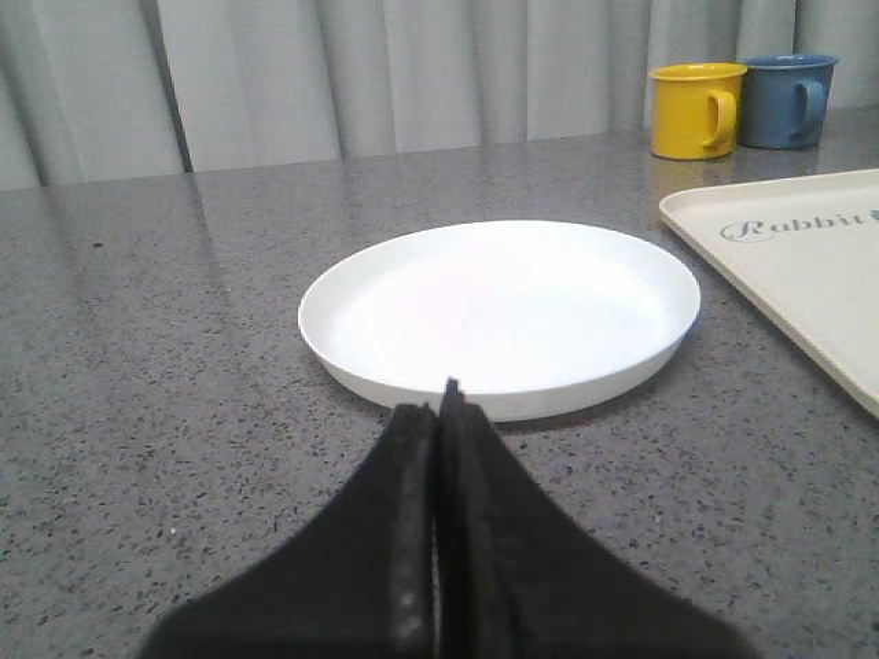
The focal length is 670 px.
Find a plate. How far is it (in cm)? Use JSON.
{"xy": [551, 316], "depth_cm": 33.0}
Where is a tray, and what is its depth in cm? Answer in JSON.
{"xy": [794, 240], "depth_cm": 38.7}
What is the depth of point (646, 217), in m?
0.458
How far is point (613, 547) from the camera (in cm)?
19.7
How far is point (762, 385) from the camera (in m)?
0.266
